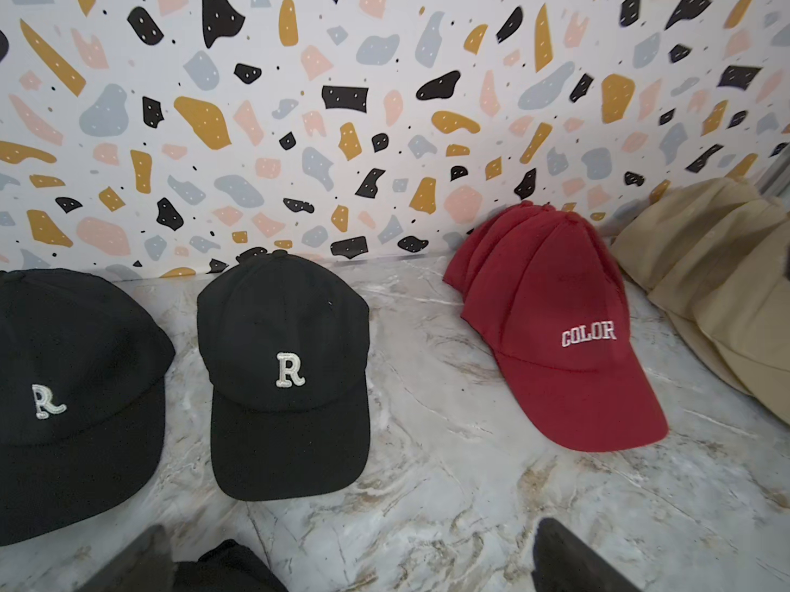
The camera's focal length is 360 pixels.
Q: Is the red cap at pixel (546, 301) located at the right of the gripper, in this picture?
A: Yes.
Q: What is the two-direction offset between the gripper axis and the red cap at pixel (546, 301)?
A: It's 20.7cm right and 5.6cm down in the gripper's frame.
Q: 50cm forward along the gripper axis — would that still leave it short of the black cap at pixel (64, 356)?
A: No.
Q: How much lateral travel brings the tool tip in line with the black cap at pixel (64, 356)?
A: Best guess: 25.9cm left.
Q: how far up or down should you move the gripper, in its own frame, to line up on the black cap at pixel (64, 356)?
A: It's 7.7cm down.
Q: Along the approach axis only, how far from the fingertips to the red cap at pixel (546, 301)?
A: Approximately 29.2cm.
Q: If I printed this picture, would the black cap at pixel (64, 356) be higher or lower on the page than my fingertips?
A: The black cap at pixel (64, 356) is higher in the picture.
